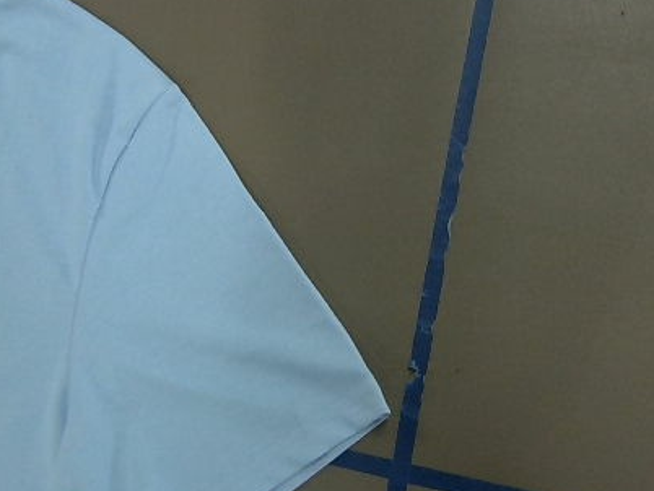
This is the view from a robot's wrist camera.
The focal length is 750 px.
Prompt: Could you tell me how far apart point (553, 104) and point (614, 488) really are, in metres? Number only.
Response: 0.203

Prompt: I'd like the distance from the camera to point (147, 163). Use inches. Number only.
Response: 17.8

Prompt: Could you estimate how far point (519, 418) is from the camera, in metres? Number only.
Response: 0.397

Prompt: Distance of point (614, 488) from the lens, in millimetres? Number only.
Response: 386

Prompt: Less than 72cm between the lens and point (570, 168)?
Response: Yes.

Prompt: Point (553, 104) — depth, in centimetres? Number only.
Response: 40.7

